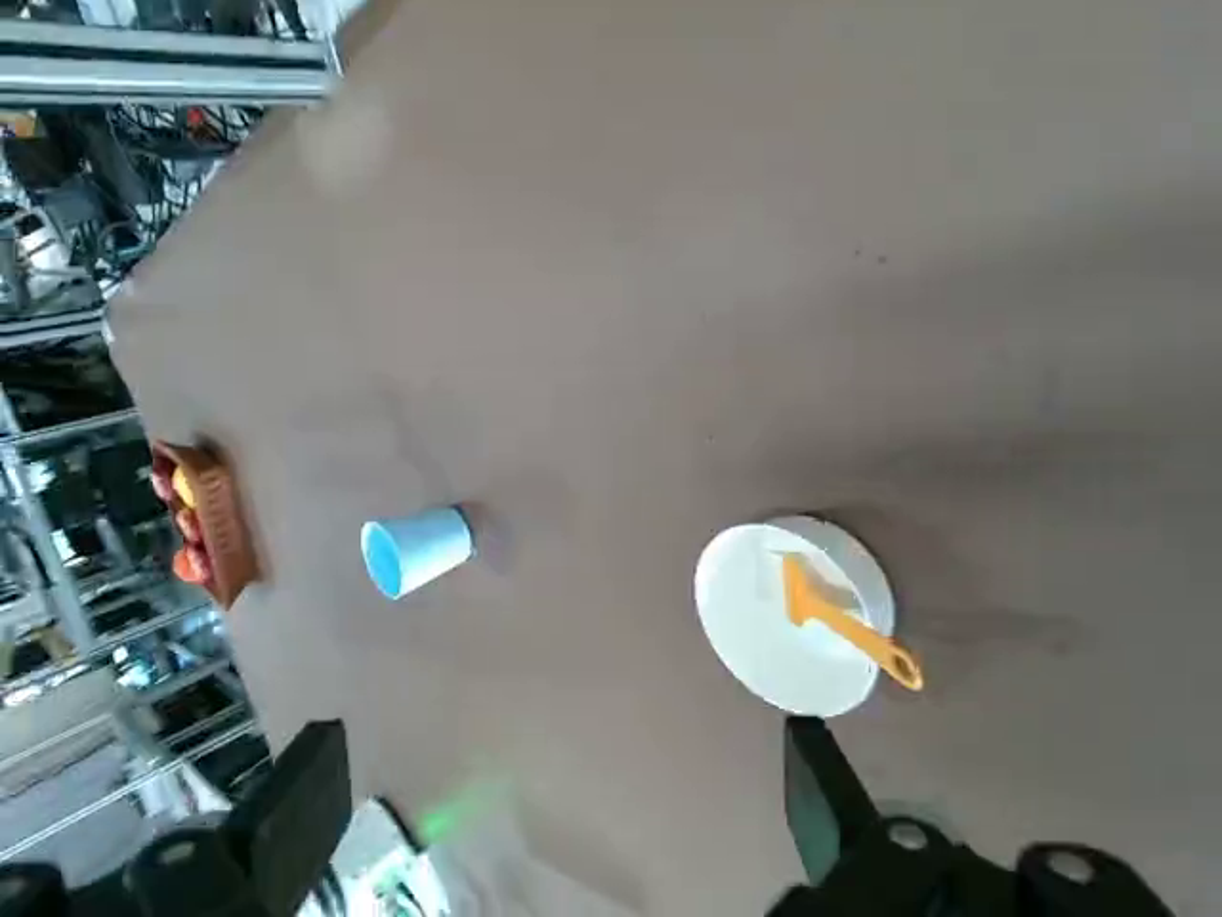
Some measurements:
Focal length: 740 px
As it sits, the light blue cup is 8.8 centimetres tall.
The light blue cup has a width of 6.3 centimetres.
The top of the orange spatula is 5.9 centimetres above the table.
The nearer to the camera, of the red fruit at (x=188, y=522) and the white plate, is the white plate.
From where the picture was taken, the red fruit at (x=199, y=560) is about 125.1 centimetres away.
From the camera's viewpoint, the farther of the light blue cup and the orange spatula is the light blue cup.
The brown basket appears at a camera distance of 122.4 centimetres.
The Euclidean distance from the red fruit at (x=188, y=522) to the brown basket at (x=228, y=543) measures 8.2 centimetres.
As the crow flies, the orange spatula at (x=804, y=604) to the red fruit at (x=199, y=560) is 115.6 centimetres.
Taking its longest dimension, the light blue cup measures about 10.4 centimetres.
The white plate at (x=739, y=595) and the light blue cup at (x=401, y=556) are 32.8 centimetres apart.
